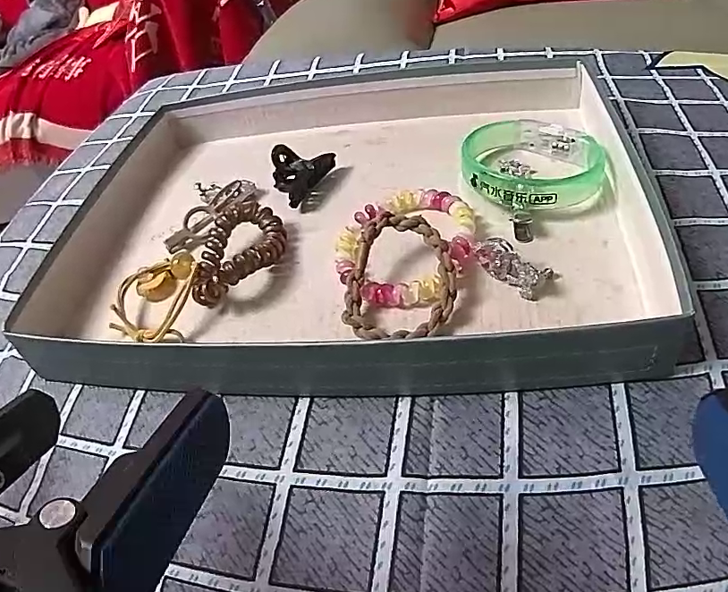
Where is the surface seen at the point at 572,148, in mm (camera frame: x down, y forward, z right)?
(-79, 271, 111)

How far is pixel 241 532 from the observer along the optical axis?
177mm

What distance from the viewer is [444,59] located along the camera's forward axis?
0.41 m

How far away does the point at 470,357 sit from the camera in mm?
179

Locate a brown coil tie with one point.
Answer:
(241, 254)

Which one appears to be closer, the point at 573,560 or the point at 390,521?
the point at 573,560

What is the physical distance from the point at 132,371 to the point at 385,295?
11.2 centimetres

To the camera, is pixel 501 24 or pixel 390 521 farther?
pixel 501 24

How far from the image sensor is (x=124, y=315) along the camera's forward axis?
0.837ft

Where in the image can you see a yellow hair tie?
(156, 295)

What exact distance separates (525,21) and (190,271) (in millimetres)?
640

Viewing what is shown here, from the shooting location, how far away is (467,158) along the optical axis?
26.0 centimetres

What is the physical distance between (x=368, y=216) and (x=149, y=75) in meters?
0.77

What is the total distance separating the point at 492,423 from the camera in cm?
18.7

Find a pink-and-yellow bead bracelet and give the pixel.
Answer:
[405, 244]

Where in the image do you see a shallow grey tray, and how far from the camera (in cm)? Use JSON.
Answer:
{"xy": [340, 365], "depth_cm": 18.9}

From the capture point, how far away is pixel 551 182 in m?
0.23

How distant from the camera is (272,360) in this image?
0.634ft

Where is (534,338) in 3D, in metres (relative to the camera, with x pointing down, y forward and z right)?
(0.014, 0.168, 0.053)

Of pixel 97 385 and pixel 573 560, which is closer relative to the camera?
pixel 573 560

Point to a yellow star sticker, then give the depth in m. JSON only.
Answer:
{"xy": [714, 63], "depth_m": 0.340}

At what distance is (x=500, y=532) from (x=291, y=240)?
172mm

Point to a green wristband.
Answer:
(533, 164)
